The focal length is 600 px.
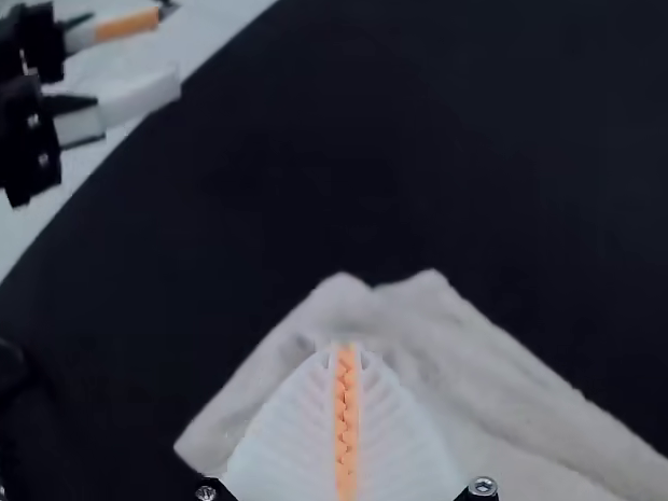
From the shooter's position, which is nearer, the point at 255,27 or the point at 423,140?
the point at 423,140

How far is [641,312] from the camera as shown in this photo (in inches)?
8.31

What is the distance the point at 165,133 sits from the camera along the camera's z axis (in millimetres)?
439

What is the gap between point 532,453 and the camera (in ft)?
0.663

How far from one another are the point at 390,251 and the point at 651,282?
12.7cm

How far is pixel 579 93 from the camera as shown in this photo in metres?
0.284

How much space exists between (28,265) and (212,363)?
0.244 meters

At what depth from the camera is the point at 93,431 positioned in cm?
31.0

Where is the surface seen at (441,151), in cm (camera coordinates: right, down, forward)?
(5.6, -5.2, 30.5)

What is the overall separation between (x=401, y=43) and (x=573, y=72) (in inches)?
4.89

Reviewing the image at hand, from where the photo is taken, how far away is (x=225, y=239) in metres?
0.342

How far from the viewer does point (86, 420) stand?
317 millimetres

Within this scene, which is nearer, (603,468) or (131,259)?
(603,468)

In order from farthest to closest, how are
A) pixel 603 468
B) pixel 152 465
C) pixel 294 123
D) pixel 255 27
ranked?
pixel 255 27 → pixel 294 123 → pixel 152 465 → pixel 603 468

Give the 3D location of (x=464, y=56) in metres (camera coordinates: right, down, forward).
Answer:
(0.079, -0.119, 0.337)

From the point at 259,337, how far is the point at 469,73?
191 millimetres

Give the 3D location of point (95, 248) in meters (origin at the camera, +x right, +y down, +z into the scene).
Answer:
(-0.173, -0.002, 0.401)

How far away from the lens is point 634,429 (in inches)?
7.42

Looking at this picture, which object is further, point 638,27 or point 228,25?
point 228,25

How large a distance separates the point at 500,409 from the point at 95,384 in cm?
24.0

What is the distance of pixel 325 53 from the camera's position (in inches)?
15.82

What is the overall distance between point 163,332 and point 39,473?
0.444 feet

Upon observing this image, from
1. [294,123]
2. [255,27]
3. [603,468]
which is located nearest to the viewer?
[603,468]
